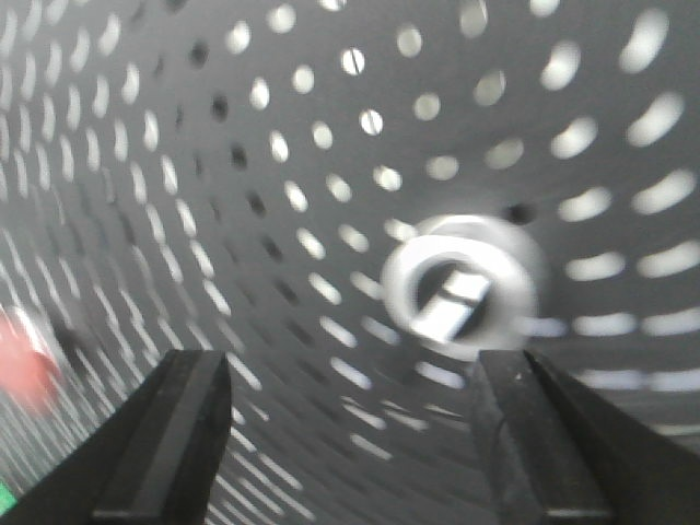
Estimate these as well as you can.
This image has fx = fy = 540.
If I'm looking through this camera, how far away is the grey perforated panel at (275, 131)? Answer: About 15.3cm
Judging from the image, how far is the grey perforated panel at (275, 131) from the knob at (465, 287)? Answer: About 6.8cm
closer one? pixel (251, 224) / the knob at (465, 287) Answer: The knob at (465, 287)
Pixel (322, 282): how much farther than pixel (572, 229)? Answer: About 3.6cm
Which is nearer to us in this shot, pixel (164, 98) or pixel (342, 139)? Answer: Pixel (342, 139)
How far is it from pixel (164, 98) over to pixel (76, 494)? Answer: About 12.6cm
